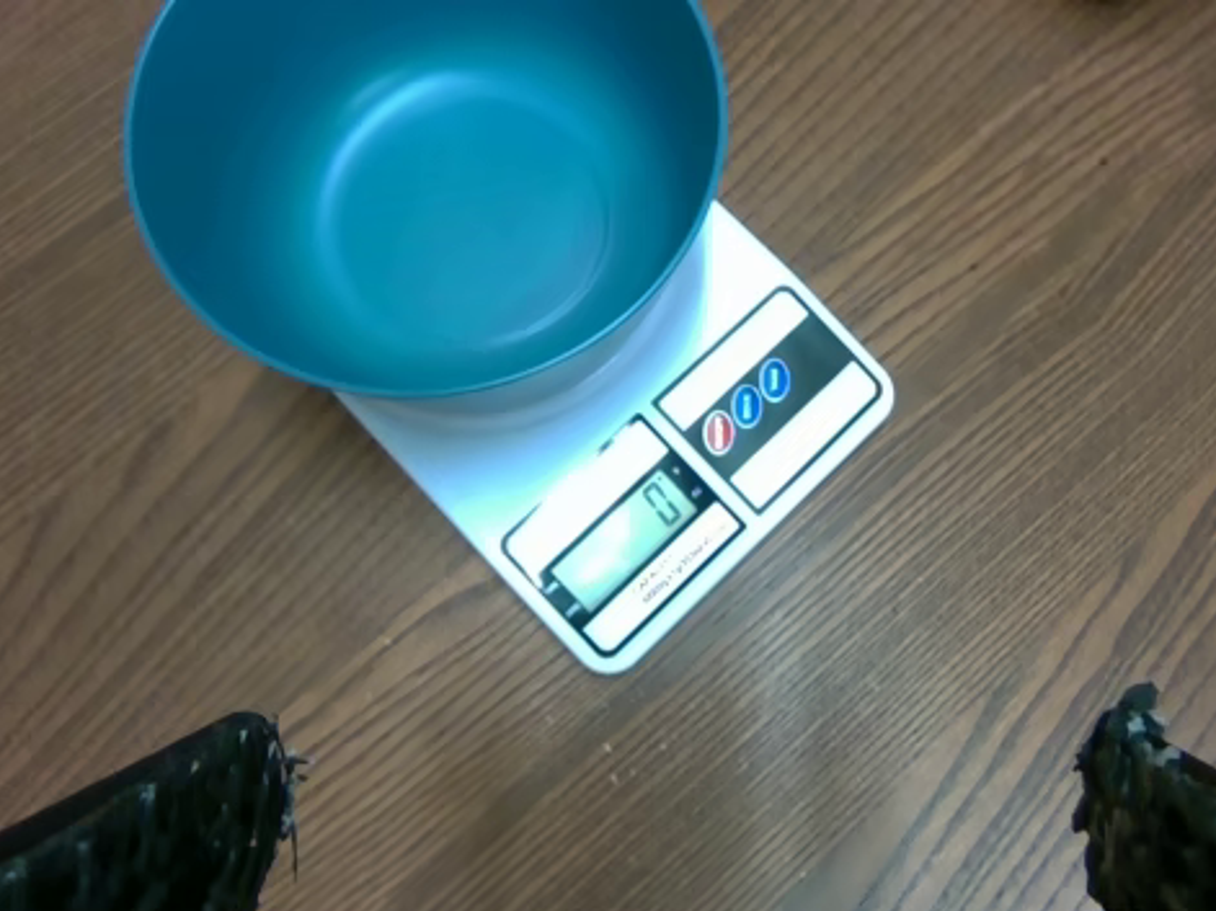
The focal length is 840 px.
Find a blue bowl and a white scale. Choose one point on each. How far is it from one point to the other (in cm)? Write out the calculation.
Blue bowl: pixel (424, 166), depth ≈ 29.7 cm
White scale: pixel (615, 489), depth ≈ 29.6 cm
Difference across the image ≈ 13.4 cm
Depth difference = 29.7 − 29.6 = 0.1 cm
Distance = √(difference across the image² + depth difference²) = √(13.4² + 0.1²) = 13.4 cm
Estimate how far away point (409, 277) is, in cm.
28.9
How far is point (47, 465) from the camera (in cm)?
31.3
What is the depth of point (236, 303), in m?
0.243
